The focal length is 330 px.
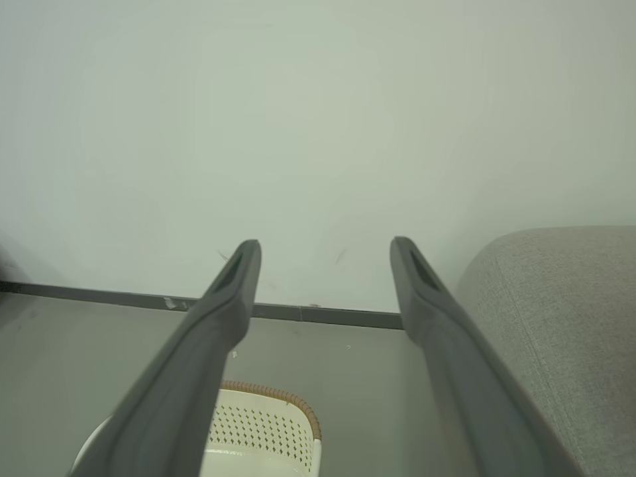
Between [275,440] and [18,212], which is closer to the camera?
[275,440]

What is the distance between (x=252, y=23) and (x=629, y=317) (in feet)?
1.73

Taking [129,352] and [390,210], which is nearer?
[390,210]

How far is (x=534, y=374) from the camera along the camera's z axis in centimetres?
26.7

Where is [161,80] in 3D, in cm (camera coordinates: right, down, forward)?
(-25.2, -25.6, 51.8)

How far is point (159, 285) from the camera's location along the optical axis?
0.81 m

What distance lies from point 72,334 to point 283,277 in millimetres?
572

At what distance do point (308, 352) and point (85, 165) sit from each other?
1.968 ft

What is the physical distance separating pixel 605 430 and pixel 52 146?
90.1 cm

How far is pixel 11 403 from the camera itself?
25.11 inches

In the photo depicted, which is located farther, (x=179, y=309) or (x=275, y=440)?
(x=179, y=309)

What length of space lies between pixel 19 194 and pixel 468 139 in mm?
961

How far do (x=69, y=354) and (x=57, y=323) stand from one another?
15.0cm

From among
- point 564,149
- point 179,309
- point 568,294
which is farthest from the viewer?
point 179,309

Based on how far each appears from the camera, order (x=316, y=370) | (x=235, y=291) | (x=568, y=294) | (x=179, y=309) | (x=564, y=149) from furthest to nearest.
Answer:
(x=179, y=309) > (x=316, y=370) > (x=564, y=149) > (x=568, y=294) > (x=235, y=291)

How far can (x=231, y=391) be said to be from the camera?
0.48 meters

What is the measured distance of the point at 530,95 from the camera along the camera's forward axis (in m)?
0.43

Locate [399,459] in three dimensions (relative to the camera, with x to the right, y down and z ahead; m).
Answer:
(0.126, 0.342, 0.510)

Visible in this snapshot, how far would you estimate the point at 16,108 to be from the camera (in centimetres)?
60.9

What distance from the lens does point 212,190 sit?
0.62 metres

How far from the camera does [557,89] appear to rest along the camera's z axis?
41.7 cm

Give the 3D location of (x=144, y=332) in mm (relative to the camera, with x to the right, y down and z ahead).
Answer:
(-421, 227, 782)

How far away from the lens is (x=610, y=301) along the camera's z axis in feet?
0.92
